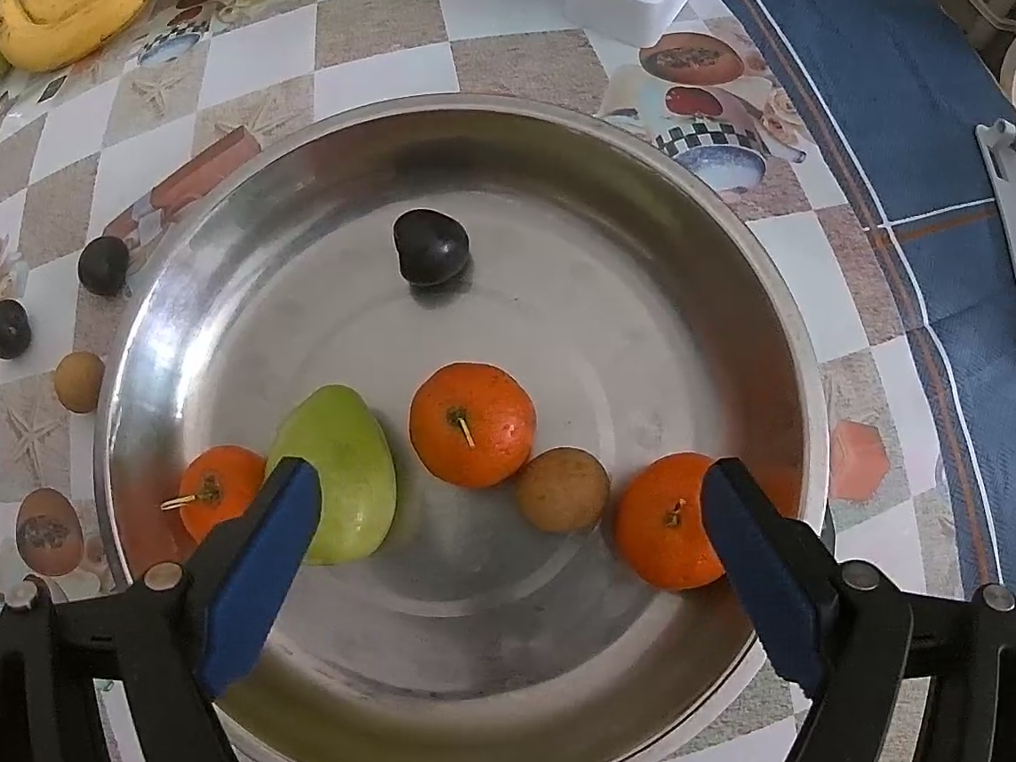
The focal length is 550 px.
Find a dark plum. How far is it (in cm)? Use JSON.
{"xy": [430, 247], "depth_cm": 18.0}
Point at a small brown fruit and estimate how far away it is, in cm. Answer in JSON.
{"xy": [564, 492], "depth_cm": 14.8}
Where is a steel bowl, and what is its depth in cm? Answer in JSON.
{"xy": [759, 330], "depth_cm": 15.8}
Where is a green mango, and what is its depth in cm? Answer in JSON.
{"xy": [343, 481], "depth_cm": 14.0}
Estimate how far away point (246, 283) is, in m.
0.191
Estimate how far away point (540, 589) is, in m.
0.158
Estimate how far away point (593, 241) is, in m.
0.194
